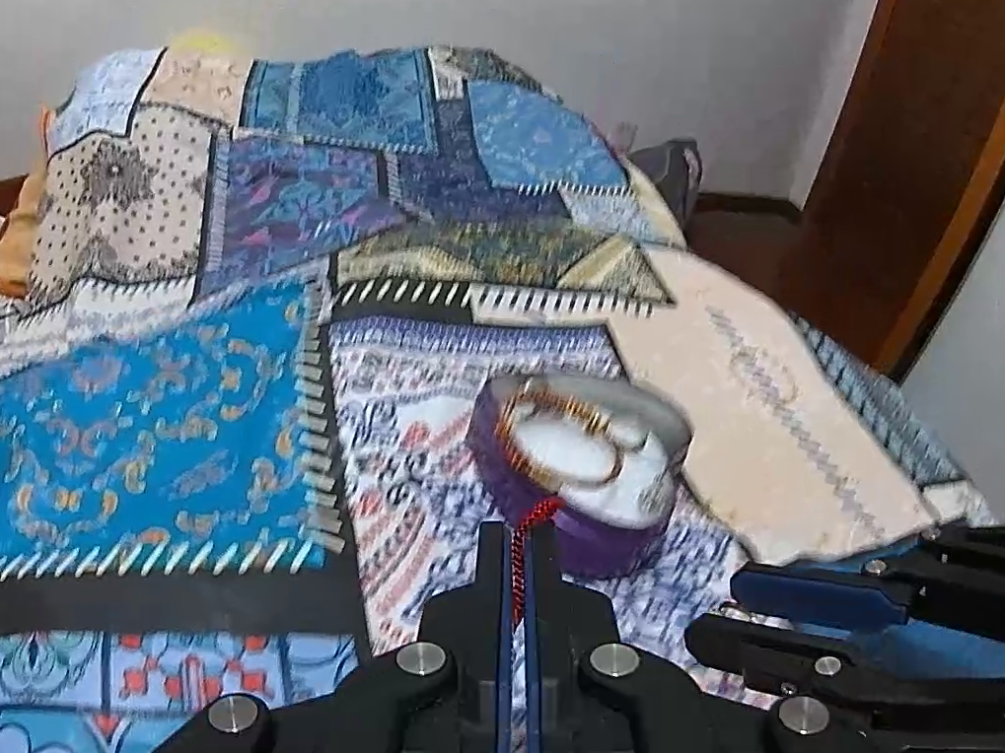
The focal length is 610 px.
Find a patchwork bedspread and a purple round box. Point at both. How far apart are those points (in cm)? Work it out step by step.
Patchwork bedspread: pixel (143, 441), depth ~ 25.0 cm
Purple round box: pixel (598, 540), depth ~ 22.5 cm
Gap in the image plane ~ 21.3 cm
Depth gap = 25.0 - 22.5 = 2.5 cm
Distance = sqrt(gap in the image plane**2 + depth gap**2) = sqrt(21.3**2 + 2.5**2) = 21.4 cm
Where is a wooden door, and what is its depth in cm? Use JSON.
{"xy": [963, 47], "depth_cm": 128.7}
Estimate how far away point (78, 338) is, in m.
0.40
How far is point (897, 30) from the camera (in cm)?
151.4
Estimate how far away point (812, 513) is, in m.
0.30
